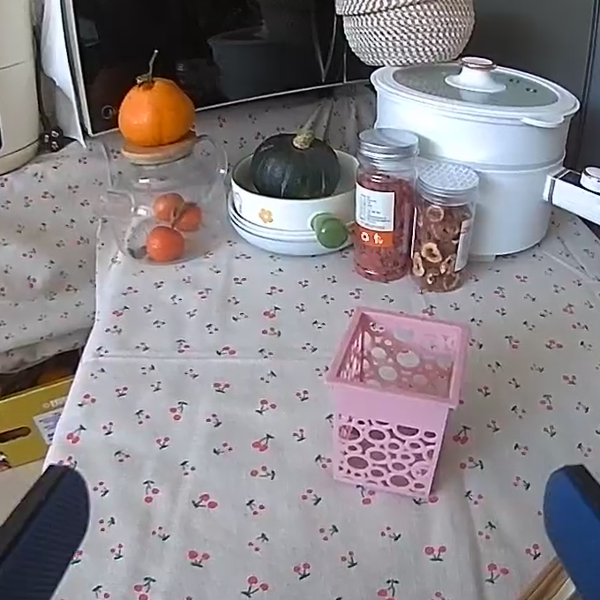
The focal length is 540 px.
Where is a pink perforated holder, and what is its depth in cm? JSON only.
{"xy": [379, 429], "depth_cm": 32.2}
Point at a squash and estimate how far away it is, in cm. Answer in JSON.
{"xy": [153, 114], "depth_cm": 50.3}
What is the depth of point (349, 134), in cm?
83.8
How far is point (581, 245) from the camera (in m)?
0.613
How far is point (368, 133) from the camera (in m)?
0.496
